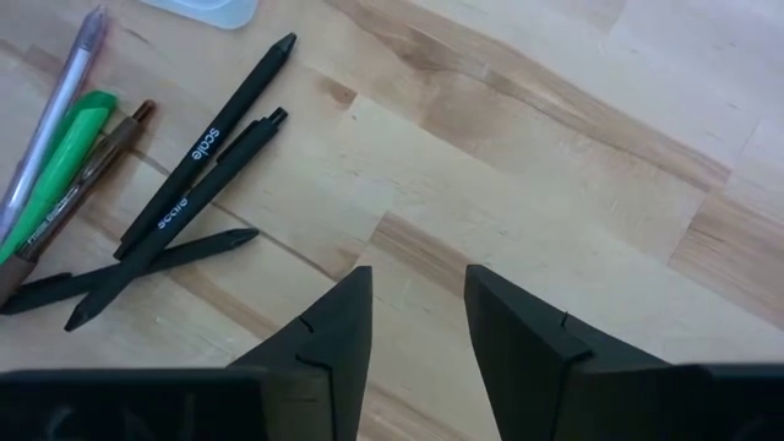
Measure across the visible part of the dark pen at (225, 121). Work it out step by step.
Physical size ~ 14.7 cm
Edges: (117, 259), (294, 35)
Size in the image = sqrt((294 - 117)**2 + (259 - 35)**2) = 285 px
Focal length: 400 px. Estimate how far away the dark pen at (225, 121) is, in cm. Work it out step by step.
Depth = focal length * physical size / size in the image = 400 * 14.7 / 285 = 20.6 cm
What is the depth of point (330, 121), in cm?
20.6
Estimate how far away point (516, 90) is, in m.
0.20
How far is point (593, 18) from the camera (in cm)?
20.1
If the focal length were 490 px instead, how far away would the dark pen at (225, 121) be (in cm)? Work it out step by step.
Depth = focal length * physical size / size in the image = 490 * 14.7 / 285 = 25.3 cm
